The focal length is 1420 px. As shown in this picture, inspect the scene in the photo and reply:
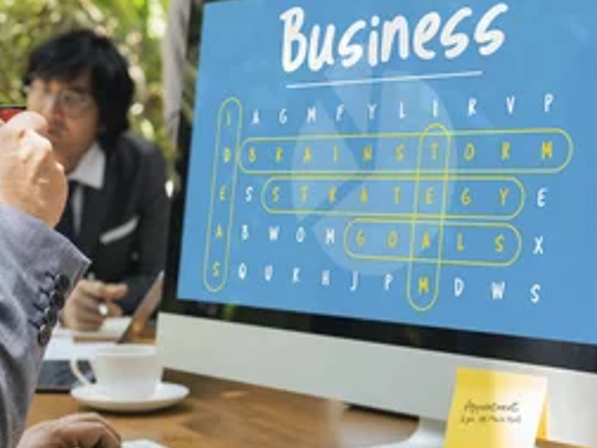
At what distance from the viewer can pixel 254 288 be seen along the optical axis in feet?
5.16

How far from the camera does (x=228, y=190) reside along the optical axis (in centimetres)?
162

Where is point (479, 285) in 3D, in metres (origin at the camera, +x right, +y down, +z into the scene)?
(0.17, 0.06, 1.34)

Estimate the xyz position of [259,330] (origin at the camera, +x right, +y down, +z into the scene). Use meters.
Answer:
(-0.04, 0.12, 1.56)

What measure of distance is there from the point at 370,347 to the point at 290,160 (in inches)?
9.3

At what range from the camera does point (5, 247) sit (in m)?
1.04

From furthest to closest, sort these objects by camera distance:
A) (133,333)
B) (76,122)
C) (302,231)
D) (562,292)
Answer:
(76,122) → (133,333) → (302,231) → (562,292)

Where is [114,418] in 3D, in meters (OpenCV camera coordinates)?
(-0.22, 0.24, 1.72)

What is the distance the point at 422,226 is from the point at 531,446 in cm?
26

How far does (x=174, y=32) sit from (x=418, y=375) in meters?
2.26

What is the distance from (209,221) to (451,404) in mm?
419

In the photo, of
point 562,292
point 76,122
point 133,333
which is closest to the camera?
point 562,292

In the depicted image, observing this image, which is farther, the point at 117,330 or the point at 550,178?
the point at 117,330

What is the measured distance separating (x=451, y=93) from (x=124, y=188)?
2.17 meters

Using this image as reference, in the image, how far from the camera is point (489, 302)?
133 cm

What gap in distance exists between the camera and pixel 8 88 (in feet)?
12.5

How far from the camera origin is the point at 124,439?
158 cm

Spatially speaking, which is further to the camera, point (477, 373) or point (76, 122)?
point (76, 122)

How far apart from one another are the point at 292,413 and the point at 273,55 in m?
0.46

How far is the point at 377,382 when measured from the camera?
1425 millimetres

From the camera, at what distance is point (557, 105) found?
130 cm

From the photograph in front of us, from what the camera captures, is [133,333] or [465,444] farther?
[133,333]

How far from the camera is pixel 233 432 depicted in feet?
5.36
